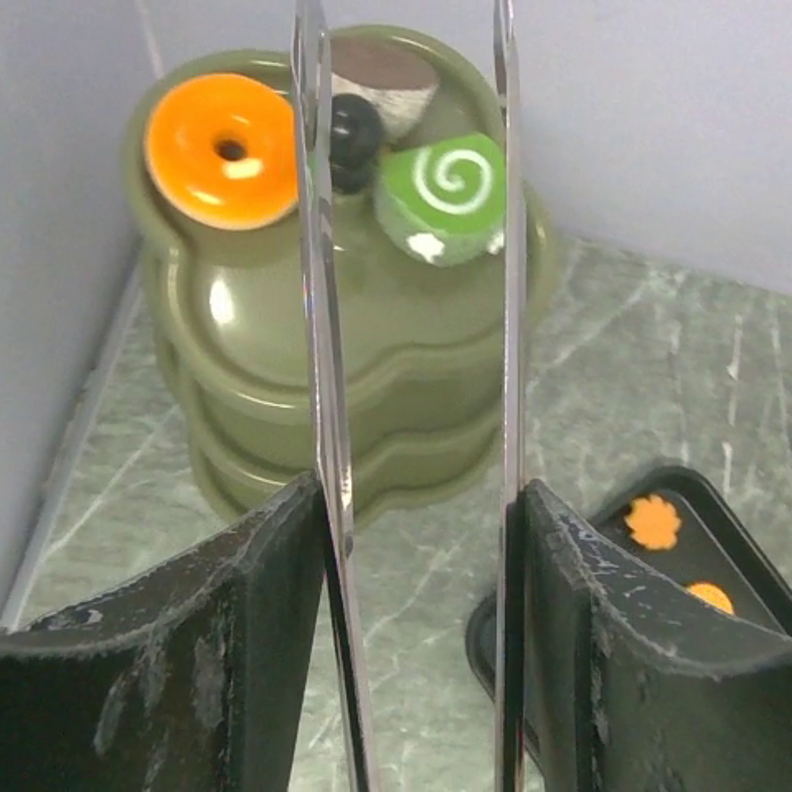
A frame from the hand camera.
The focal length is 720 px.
> Using the orange cookie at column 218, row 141 as the anchor, say whether the green swirl roll is right or left of it in the image.
[A] left [B] right
B
> Is the orange cookie narrow enough to fit between the fingers when they open to 46 mm?
[A] Yes [B] No
B
> Is the green swirl roll skinnier than 100 mm?
[A] No [B] Yes
B
